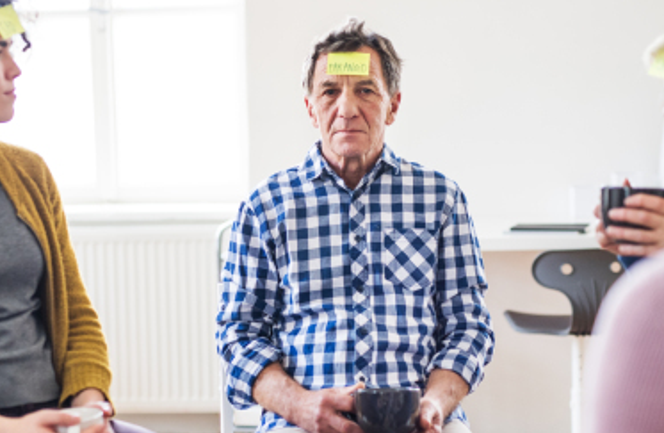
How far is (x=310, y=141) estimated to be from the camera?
3.15 metres

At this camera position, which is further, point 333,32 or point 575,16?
point 575,16

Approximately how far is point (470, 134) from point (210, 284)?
1.16m

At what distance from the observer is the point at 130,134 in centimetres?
355

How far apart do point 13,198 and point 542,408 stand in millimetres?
2340

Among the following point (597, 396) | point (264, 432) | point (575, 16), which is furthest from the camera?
point (575, 16)

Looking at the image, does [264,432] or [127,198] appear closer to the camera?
[264,432]

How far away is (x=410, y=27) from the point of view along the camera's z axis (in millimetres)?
3124

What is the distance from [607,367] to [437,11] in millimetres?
2613

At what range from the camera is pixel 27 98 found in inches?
138

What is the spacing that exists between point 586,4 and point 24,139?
2386 mm

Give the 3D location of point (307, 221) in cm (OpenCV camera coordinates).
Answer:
(-6, 1, 183)

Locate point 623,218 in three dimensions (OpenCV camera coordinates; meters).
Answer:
(0.45, 0.00, 1.28)

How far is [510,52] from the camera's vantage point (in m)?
3.12

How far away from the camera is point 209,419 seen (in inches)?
132

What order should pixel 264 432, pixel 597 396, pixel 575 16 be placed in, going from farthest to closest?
pixel 575 16 → pixel 264 432 → pixel 597 396

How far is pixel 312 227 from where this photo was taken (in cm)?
183

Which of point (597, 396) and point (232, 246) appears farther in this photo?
point (232, 246)

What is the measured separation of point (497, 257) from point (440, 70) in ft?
2.44

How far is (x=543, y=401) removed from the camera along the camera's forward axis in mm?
3204

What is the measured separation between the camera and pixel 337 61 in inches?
73.6

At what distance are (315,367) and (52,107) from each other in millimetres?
2282

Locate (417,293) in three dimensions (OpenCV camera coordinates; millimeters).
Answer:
(187, 168, 1816)
